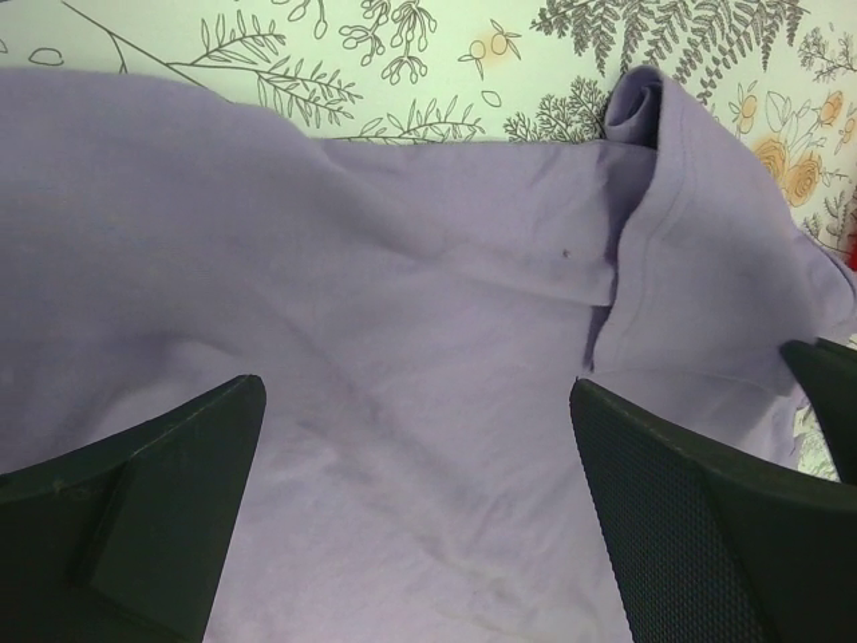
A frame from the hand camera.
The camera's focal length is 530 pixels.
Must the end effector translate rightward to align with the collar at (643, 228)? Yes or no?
yes
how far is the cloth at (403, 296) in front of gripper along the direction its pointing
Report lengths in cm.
5.5 cm
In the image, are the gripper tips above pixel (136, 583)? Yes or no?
yes
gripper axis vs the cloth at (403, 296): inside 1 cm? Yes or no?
no
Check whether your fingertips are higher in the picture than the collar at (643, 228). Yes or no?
no
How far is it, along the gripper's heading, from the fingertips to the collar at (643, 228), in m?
0.091 m
